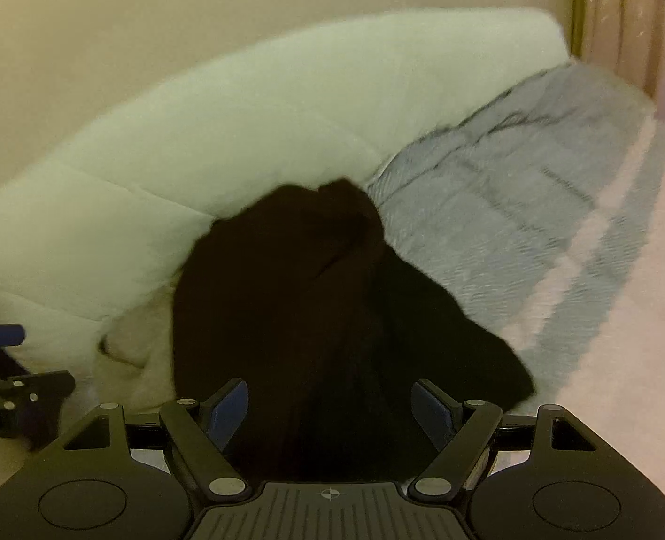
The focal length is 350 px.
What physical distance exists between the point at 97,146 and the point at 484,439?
423mm

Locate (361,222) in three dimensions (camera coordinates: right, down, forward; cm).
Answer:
(3.0, -4.8, 34.5)

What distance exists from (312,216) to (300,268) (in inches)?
2.40

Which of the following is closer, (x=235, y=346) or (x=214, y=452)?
(x=214, y=452)

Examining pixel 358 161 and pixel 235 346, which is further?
pixel 358 161

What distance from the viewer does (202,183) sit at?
0.355m

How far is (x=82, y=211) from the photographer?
0.316 m

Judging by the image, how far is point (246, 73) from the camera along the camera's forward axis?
1.111 feet

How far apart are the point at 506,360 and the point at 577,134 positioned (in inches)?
19.75

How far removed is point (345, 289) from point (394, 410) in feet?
0.382

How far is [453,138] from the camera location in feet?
1.560

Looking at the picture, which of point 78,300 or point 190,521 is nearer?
point 190,521

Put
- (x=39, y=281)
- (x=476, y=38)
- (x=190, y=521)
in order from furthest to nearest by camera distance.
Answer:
(x=476, y=38) → (x=39, y=281) → (x=190, y=521)

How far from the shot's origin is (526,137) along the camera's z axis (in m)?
0.484

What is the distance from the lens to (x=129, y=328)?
1.108 feet

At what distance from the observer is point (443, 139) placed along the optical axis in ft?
1.548

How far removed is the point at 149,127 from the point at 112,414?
344 mm

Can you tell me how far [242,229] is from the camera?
0.372 m

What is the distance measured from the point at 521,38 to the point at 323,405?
69.6cm

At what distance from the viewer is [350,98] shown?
38.2 cm

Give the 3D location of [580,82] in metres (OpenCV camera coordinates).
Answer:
(0.548, -0.434, 0.532)

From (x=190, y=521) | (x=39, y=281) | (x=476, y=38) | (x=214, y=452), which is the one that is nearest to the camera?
(x=190, y=521)

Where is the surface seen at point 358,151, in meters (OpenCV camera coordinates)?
(0.033, -0.151, 0.420)
